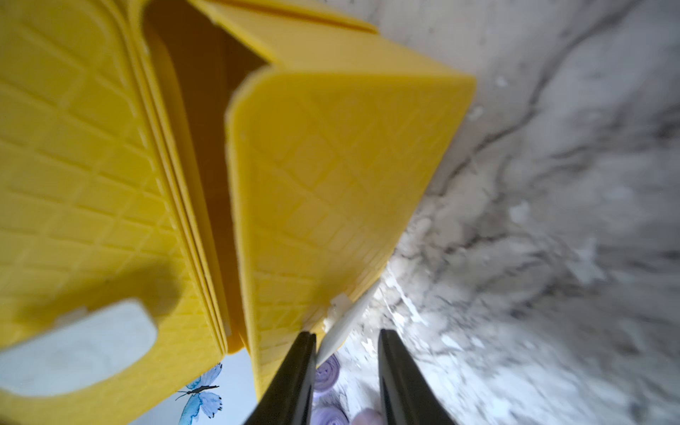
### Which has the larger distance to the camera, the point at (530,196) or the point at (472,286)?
The point at (472,286).

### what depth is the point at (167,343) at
11.1 centimeters.

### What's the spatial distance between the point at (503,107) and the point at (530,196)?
2.5 centimeters.

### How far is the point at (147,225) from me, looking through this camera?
7.1 centimeters.

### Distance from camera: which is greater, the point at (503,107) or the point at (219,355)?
The point at (219,355).

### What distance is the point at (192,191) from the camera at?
7.4 centimeters.

